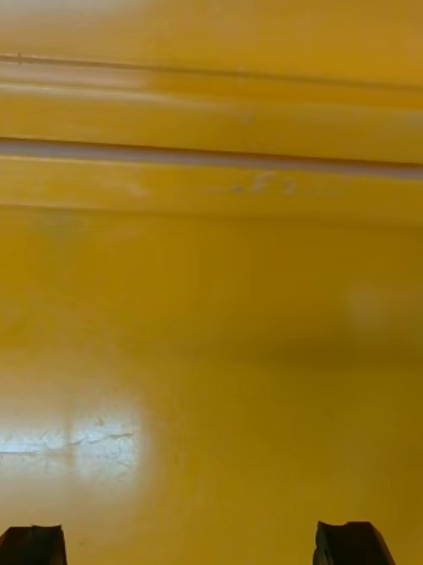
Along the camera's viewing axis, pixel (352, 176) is 15.9 centimetres out.
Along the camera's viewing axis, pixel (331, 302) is 24.4 centimetres out.
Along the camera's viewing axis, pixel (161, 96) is 15.0 centimetres out.
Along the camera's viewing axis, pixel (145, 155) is 15.6 centimetres out.
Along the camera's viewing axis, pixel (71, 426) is 26.0 centimetres out.
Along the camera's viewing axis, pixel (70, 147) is 15.3 centimetres out.
